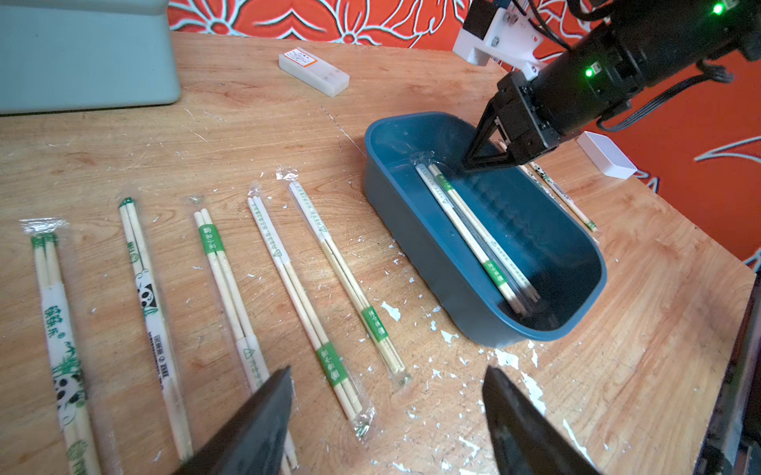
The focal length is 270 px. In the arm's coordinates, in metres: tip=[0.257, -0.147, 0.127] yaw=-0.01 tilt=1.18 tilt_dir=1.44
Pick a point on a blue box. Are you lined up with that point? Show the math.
Blue box: at (543, 238)
Going straight down, the gripper lands at: (340, 421)
Gap right in the image ≈ 0.207 m
Gap up in the image ≈ 0.161 m
Image right, in the arm's axes = (cos(yaw), sin(yaw)) = (cos(-0.01), sin(-0.01)) = (1.000, -0.010)
Image up, in the arm's axes = (-sin(yaw), cos(yaw)) = (0.010, 1.000)
Move = gap right * image right + gap up * image up = 0.207 * (1.000, -0.010) + 0.161 * (0.010, 1.000) = (0.209, 0.159) m
Goal = tip + move = (0.257, -0.147) + (0.209, 0.159) = (0.466, 0.012) m
Distance to move = sqrt(0.209^2 + 0.159^2) = 0.263 m
Lined up (within 0.02 m)? 0.263 >= 0.02, so no
